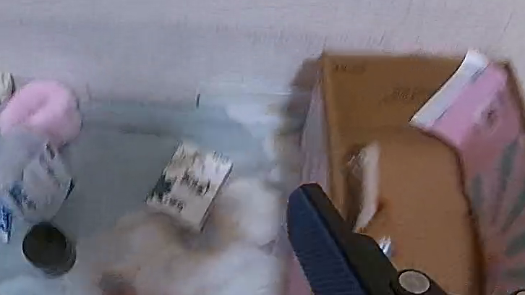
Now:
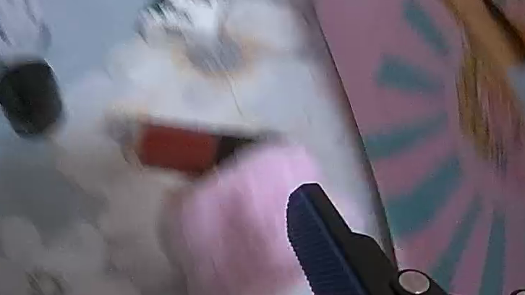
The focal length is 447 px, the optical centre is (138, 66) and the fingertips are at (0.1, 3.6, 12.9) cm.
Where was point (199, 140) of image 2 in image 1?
out of view
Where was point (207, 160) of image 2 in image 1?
out of view
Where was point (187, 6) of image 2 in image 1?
[182, 194]
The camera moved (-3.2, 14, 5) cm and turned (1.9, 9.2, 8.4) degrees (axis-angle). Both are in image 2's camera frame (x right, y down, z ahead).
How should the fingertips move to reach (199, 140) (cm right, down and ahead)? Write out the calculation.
Same point in image 1: out of view, so can't triangulate
Depth by eye ≈ 21.1 cm
Right of the camera = (x - centre x) × depth / focal length = (199 - 138) × 21.1 / 447 = 2.9 cm
Down from the camera = (y - centre y) × depth / focal length = (140 - 66) × 21.1 / 447 = 3.5 cm
Offset = (right, down, depth) - fingertips = (2.9, 3.5, 21.1) - (0.1, 3.6, 12.9) = (2.8, -0.1, 8.2) cm
Between the fingers? no
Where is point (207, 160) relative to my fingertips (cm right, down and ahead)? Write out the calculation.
Same point in image 1: out of view, so can't triangulate
Depth by eye ≈ 20.6 cm
Right of the camera ≈ 3.3 cm
Down from the camera ≈ 4.5 cm
Offset = (right, down, depth) - fingertips = (3.3, 4.5, 20.6) - (0.1, 3.6, 12.9) = (3.2, 0.9, 7.7) cm
Between the fingers? no
